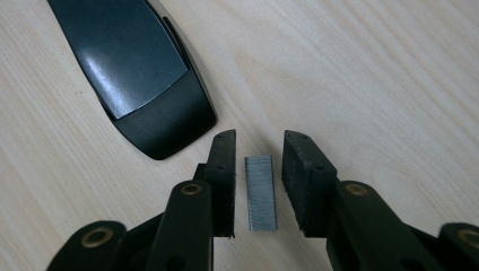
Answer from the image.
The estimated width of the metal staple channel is 0.5 inches.
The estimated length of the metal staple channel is 1.3 inches.
